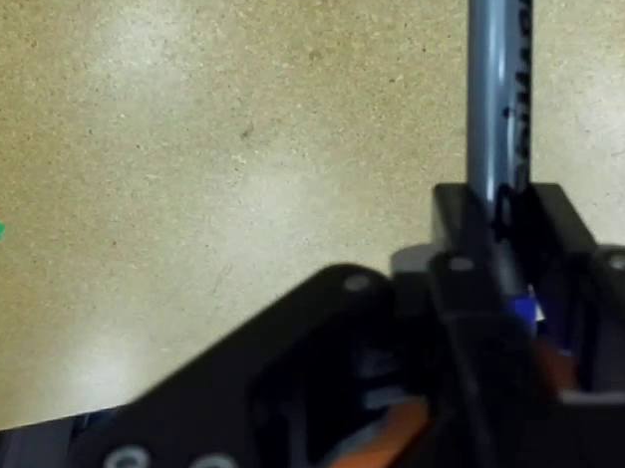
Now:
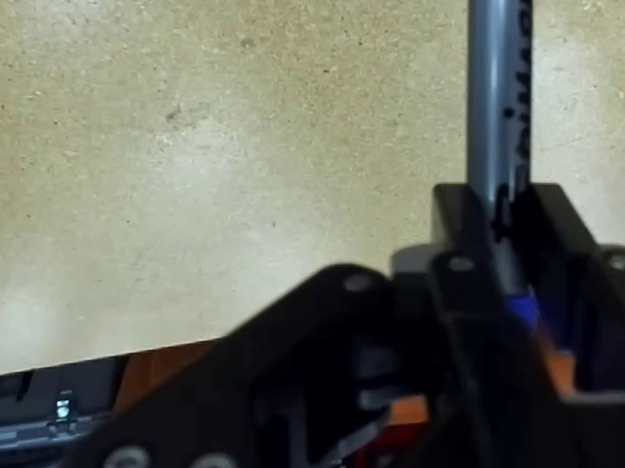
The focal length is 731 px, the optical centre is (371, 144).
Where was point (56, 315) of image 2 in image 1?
[140, 347]
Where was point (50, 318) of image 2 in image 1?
[134, 350]
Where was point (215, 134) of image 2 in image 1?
[288, 151]
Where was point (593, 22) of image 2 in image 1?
out of view
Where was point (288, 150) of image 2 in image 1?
[358, 165]
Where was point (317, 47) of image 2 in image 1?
[382, 56]
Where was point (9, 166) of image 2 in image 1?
[96, 192]
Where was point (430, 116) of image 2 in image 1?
hidden
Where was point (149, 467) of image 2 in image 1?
on the gripper
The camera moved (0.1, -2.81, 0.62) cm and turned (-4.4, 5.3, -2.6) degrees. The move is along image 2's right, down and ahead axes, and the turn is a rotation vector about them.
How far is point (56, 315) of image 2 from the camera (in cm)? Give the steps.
Same point in image 1: (140, 347)
Lens distortion: small
With the camera's turn undone = (140, 347) rotated by (4.4, -5.3, 2.6) degrees = (60, 281)
Parallax in y = 281 - 315 = -34 px
Pixels from centre = 281 - 144 = 137 px
Depth = (focal length · move down - pixels from centre · move ahead) / parallax = (731 · (-2.81) - 137 · 0.62) / (-34) = (-2054.11 - 84.94) / (-34) = -2139.05 / (-34) = 62.9 cm
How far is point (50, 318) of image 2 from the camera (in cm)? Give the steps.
Same point in image 1: (134, 350)
Lens distortion: small
With the camera's turn undone = (134, 350) rotated by (4.4, -5.3, 2.6) degrees = (54, 284)
Parallax in y = 284 - 318 = -34 px
Pixels from centre = 284 - 144 = 140 px
Depth = (focal length · move down - pixels from centre · move ahead) / parallax = (731 · (-2.81) - 140 · 0.62) / (-34) = (-2054.11 - 86.8) / (-34) = -2140.91 / (-34) = 63.0 cm
